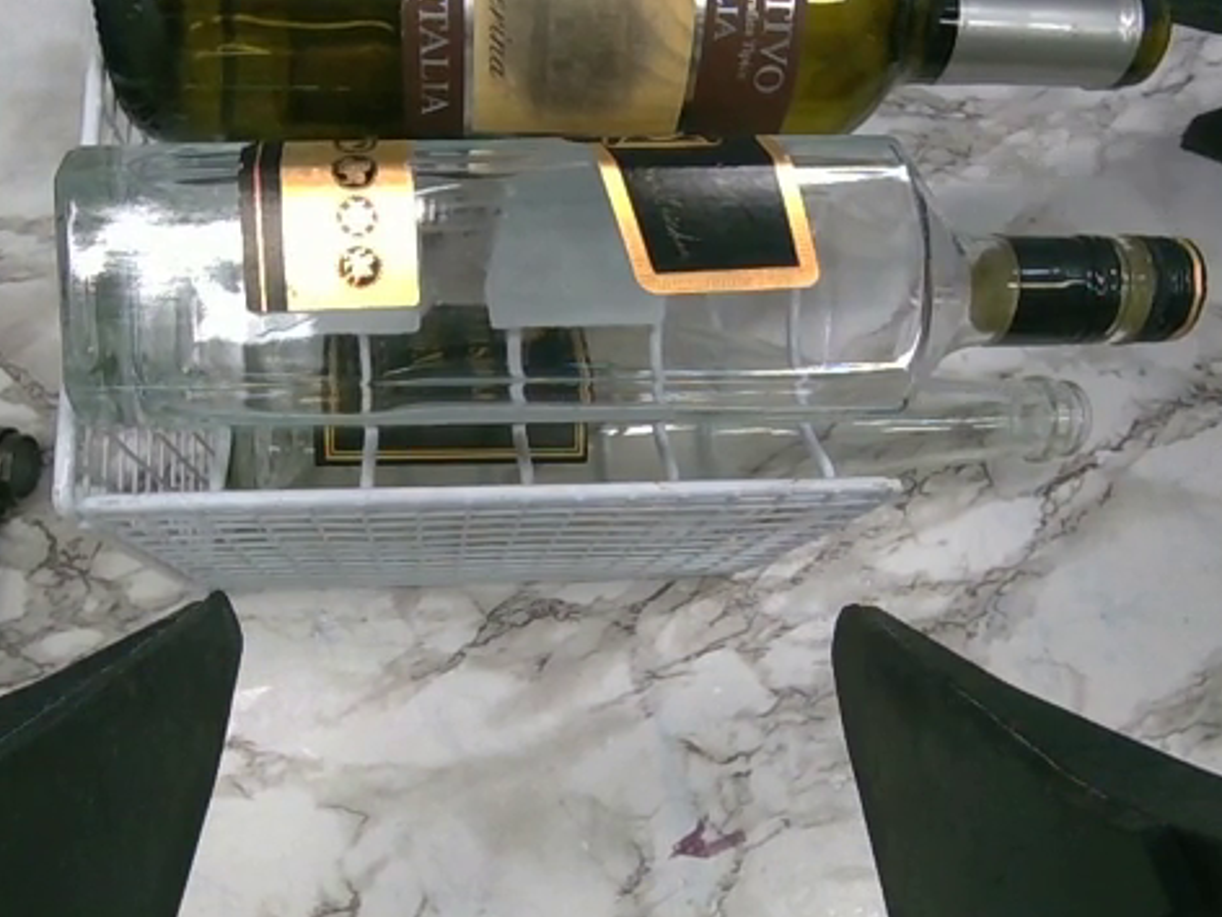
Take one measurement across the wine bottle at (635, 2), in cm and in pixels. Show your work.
Actual size ≈ 28.7 cm
Opposite edges: (94, 2), (1158, 2)
Size in pixels = 1158 - 94 = 1064 px
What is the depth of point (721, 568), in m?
0.368
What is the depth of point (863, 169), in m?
0.233
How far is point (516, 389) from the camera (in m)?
0.225
